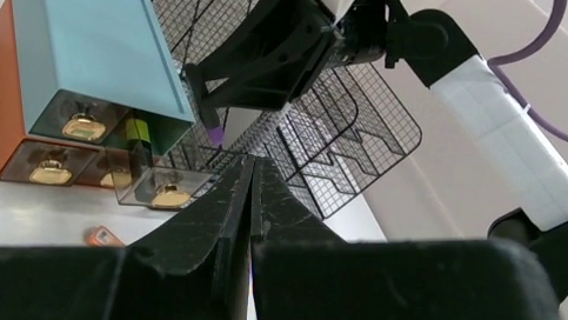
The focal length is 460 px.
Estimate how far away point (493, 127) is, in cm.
42.2
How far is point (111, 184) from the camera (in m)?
0.54
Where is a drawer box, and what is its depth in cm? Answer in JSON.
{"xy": [94, 58], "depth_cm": 47.6}
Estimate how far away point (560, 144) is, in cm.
85.3
